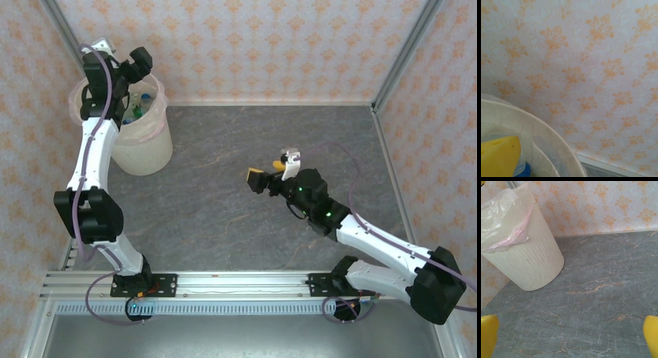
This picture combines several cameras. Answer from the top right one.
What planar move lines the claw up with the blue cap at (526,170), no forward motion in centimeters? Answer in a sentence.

The horizontal and vertical correction to target the blue cap at (526,170) is 10 cm to the left and 15 cm down.

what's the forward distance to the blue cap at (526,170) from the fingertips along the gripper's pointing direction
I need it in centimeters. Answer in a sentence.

The forward offset of the blue cap at (526,170) from the gripper's fingertips along the gripper's pointing direction is 8 cm.

